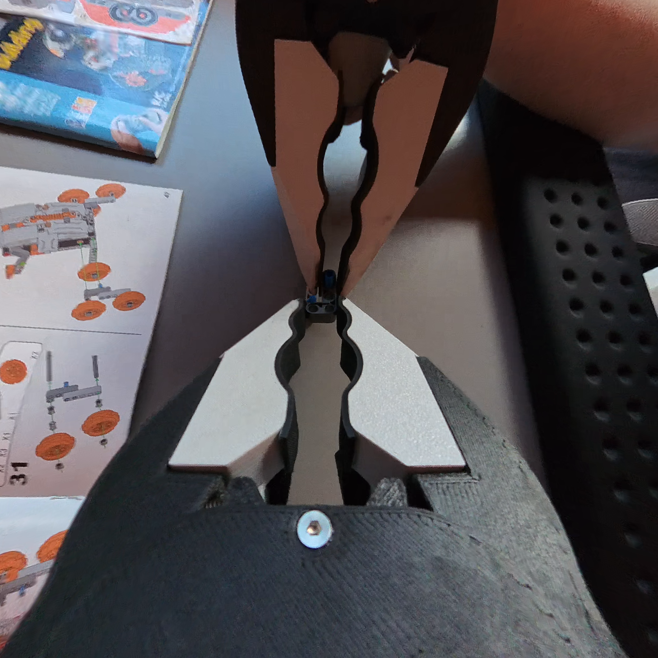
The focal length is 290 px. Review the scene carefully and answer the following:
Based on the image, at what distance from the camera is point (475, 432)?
0.072 meters

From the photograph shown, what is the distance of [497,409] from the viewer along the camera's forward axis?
7.55 inches

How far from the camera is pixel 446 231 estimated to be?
222 mm

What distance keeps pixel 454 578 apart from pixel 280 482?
0.432ft

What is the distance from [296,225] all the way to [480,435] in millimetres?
111

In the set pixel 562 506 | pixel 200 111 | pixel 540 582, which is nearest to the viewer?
pixel 540 582

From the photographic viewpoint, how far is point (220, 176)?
0.200 metres

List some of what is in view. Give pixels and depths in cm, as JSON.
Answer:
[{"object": "small black L-shaped beam", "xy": [321, 309], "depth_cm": 14.1}, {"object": "blue pin", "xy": [328, 277], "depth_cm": 14.8}, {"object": "grey table", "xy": [221, 225], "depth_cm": 19.1}, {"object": "open instruction booklet", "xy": [72, 281], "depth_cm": 16.5}, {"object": "black perforated chair", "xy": [594, 318], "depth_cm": 19.5}, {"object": "blue booklet", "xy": [72, 87], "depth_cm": 19.1}]

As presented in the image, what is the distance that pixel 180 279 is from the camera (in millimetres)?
178

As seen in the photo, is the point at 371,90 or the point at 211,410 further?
the point at 371,90

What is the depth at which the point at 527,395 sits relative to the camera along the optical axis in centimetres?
19.8

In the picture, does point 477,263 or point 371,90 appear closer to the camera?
point 371,90

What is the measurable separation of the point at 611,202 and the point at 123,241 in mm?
351

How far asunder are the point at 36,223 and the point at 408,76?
0.714 ft

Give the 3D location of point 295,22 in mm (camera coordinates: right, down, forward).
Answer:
(-12, -108, 101)

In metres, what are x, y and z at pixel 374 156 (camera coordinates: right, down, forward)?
(0.019, -0.073, 0.122)

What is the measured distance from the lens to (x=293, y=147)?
0.388 feet

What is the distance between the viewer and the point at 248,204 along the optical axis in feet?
0.653
